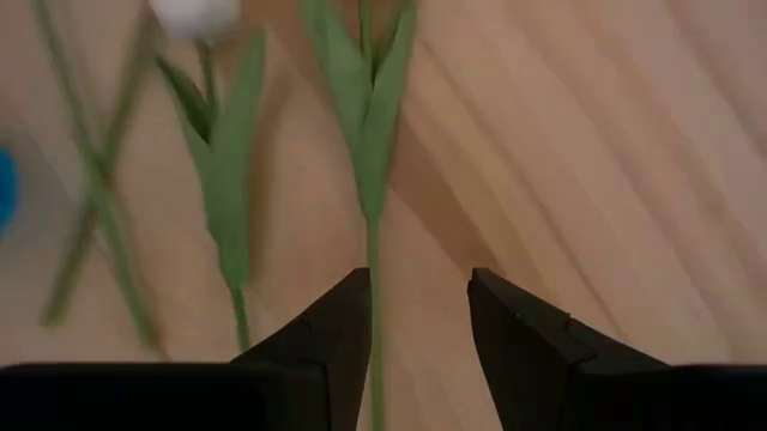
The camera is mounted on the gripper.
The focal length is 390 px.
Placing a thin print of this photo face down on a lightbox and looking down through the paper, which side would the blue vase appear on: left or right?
right

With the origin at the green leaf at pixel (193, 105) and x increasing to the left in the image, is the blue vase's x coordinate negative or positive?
positive

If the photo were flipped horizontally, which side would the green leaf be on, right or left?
right

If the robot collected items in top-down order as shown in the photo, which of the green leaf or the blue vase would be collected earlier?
the green leaf

